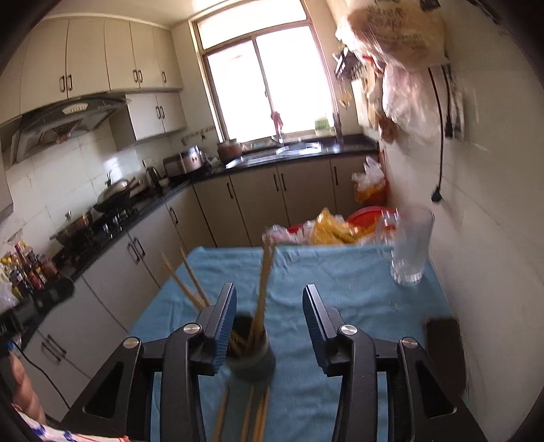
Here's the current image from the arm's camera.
**Question:** Estimate the true distance between the surface at [134, 166] and the surface at [311, 238]. Report lengths in inches.
**Answer:** about 68 inches

**Question:** Which has more distance from the camera: the surface at [134, 166] or the surface at [266, 383]?
**Answer:** the surface at [134, 166]

**Question:** Does the gap between the lens and the surface at [360, 278] exceed 8 inches?
**Answer:** yes

**Question:** Not the pixel distance, the real one: how far is the surface at [266, 383] from the surface at [274, 339] (inches)?
**Answer:** about 3 inches

**Question:** how much deeper in the frame is the surface at [274, 339] than the surface at [387, 365]
Report lengths in inches.
**Answer:** about 11 inches

**Question:** Next: the surface at [311, 238] or the surface at [161, 281], which is closer to the camera?
**Answer:** the surface at [311, 238]

**Question:** Between the surface at [161, 281] and the surface at [360, 278], what's the distance (inches)?
**Answer:** about 49 inches

